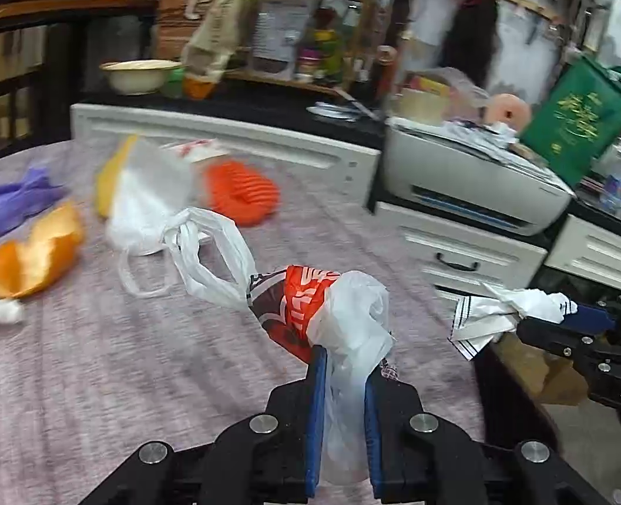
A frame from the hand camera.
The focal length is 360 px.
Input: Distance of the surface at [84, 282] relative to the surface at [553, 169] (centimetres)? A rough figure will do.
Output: 95 cm
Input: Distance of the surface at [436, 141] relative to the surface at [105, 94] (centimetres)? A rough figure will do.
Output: 79 cm
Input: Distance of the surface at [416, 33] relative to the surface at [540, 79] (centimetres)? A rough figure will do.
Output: 43 cm
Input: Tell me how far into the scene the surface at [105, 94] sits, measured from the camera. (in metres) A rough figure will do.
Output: 0.74 m
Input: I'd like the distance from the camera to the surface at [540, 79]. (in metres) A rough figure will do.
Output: 0.88 m
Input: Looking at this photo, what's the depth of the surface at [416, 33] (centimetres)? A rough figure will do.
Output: 88 cm
